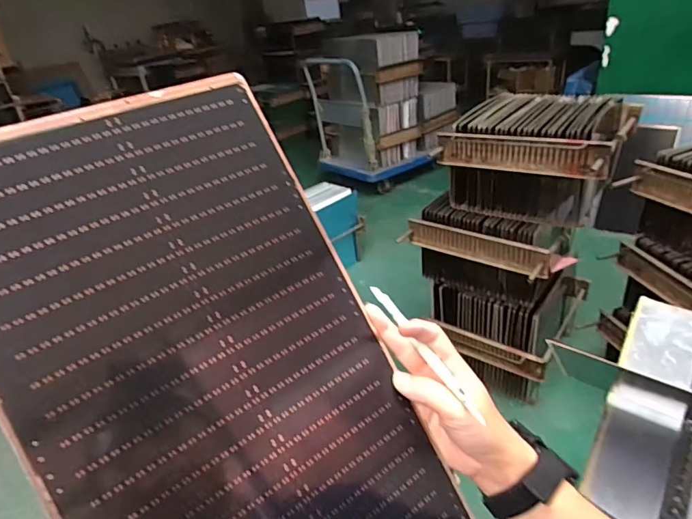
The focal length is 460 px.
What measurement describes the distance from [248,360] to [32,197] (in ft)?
0.594

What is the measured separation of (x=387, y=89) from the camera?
2.737m

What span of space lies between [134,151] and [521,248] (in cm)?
109.2

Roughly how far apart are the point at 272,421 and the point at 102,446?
0.359ft

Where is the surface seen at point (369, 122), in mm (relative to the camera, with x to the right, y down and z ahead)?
(140, -810, 2729)

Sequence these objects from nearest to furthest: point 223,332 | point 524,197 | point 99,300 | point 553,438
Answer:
point 99,300 < point 223,332 < point 524,197 < point 553,438

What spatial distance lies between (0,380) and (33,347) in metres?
0.024

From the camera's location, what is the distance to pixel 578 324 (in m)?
1.654

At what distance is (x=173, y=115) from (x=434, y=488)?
36.4cm

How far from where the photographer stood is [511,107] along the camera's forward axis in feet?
4.235

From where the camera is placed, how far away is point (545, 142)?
1096mm

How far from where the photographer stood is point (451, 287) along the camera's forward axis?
1.474 m

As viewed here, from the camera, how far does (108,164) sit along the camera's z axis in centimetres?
32.4

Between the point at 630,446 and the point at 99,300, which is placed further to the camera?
the point at 630,446

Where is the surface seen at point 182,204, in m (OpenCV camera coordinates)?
(-0.122, -0.041, 0.340)

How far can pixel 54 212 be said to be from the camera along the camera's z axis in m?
0.301

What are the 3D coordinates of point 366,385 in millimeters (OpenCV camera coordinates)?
(16, 101, 372)

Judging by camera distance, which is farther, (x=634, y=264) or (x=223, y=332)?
(x=634, y=264)

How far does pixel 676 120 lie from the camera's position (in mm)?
2012

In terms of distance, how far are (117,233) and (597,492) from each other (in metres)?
0.770

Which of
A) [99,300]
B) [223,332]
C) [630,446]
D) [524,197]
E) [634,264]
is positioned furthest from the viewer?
[634,264]

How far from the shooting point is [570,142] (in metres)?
1.054

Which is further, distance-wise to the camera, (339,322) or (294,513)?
(339,322)
